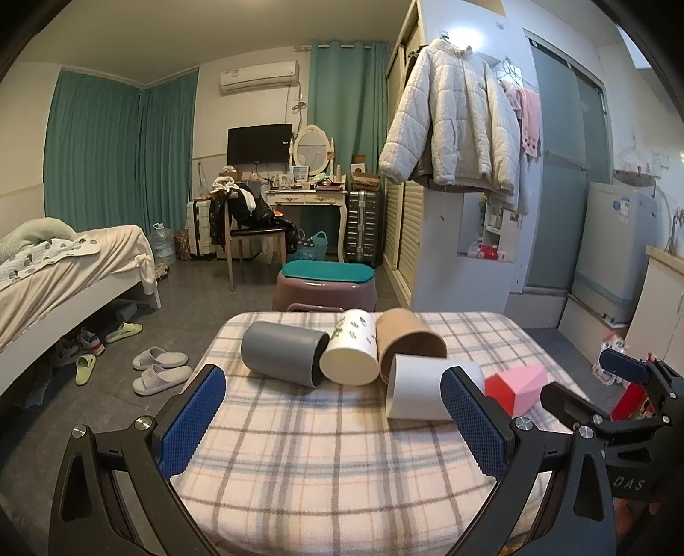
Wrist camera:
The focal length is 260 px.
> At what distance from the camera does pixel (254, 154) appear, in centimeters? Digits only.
245.5
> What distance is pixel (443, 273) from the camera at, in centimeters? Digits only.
126.8
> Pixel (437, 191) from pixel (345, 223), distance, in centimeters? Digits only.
128.5
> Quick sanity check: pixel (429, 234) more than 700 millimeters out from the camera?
yes
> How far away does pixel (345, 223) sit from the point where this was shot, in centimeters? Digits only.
232.7
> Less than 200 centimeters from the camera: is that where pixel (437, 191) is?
yes
